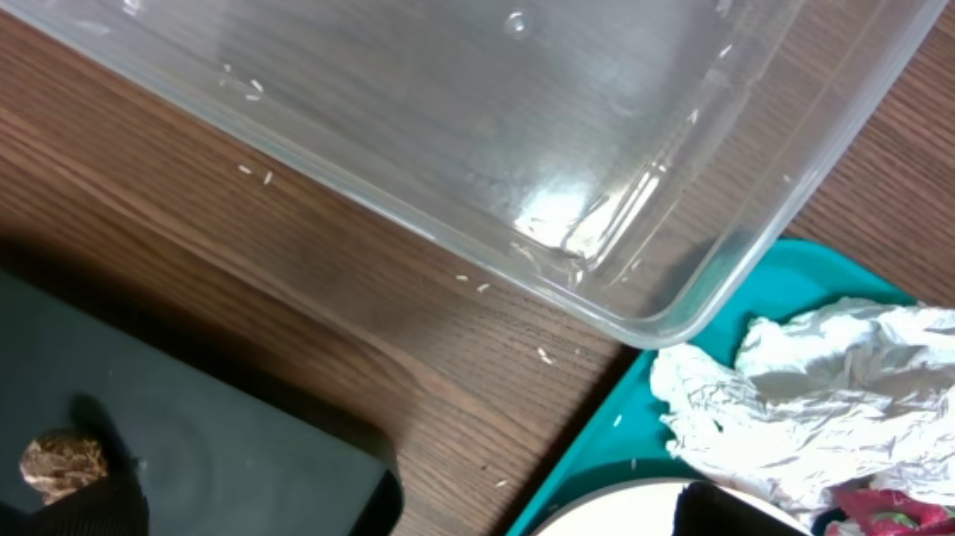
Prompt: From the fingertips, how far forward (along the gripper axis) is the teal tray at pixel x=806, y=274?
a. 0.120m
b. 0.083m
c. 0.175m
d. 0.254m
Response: c

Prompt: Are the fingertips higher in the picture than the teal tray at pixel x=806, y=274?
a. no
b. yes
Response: a

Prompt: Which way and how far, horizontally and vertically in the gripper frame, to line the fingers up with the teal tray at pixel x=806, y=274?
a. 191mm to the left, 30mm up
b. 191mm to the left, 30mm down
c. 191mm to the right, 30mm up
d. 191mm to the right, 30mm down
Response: d

